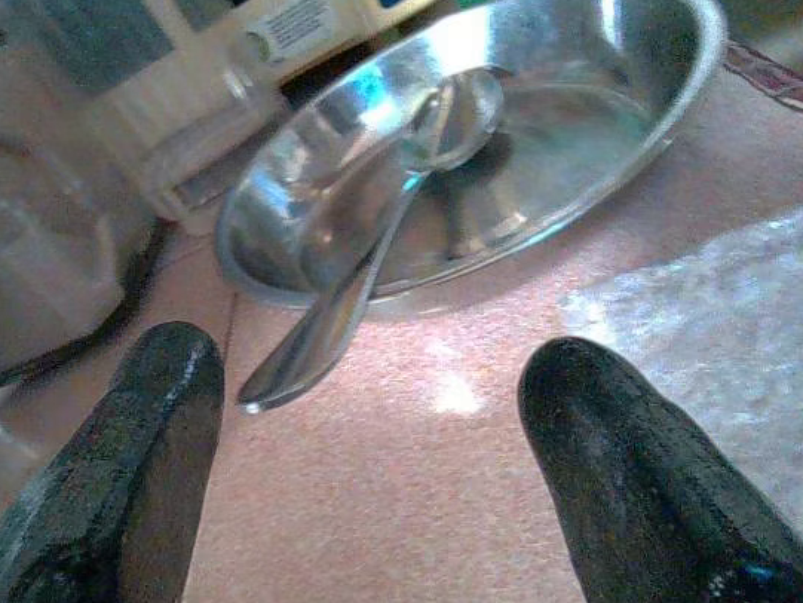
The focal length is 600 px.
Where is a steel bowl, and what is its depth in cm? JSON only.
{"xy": [601, 57], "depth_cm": 20.2}
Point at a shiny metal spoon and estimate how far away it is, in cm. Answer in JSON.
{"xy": [453, 124], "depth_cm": 22.5}
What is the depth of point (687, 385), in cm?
10.6
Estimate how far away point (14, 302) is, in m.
0.246
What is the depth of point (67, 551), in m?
0.056
